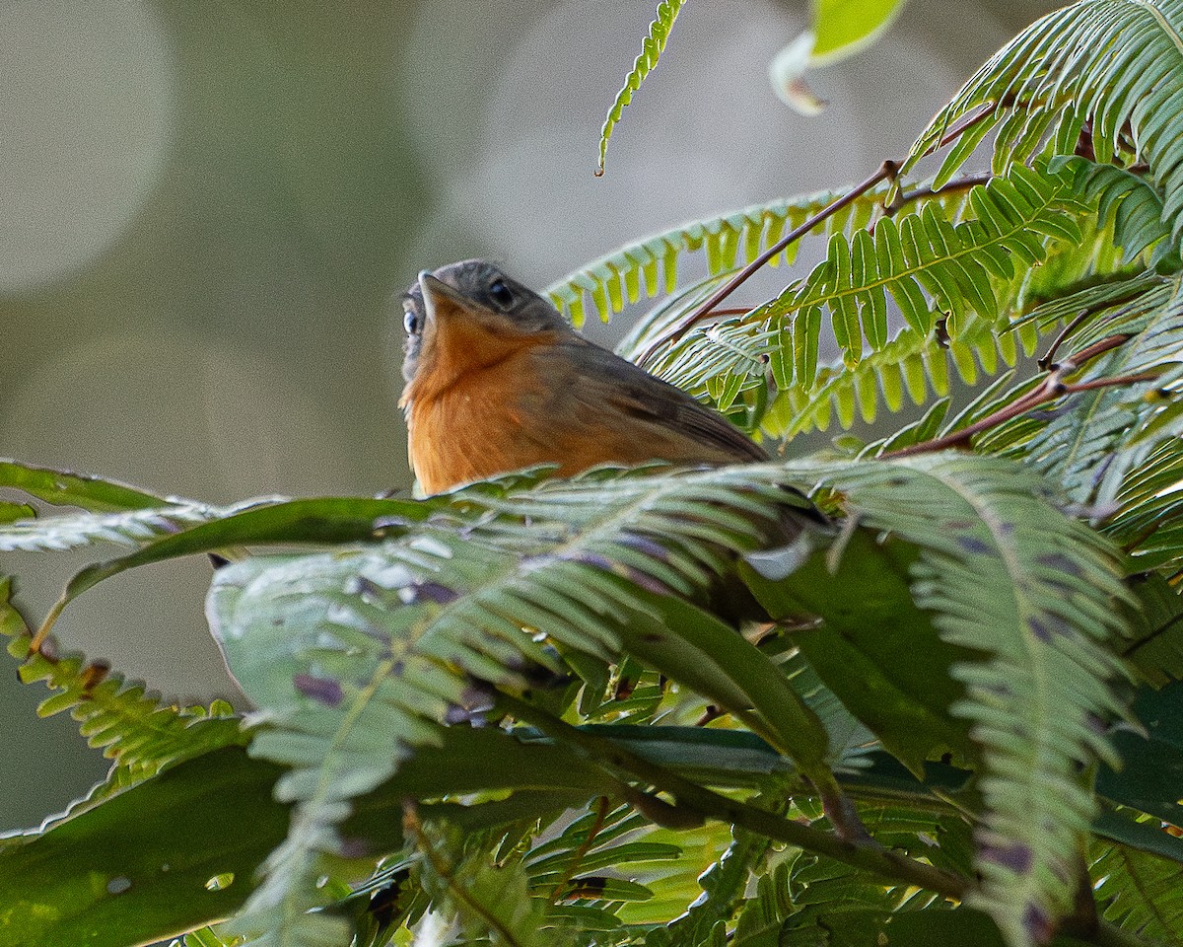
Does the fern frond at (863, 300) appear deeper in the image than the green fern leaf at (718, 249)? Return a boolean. false
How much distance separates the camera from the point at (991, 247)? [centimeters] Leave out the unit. 48.7
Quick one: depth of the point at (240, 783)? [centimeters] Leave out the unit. 37.4
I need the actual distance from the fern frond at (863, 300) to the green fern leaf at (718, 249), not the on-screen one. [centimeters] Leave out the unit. 9.7
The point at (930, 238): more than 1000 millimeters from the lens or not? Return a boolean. false
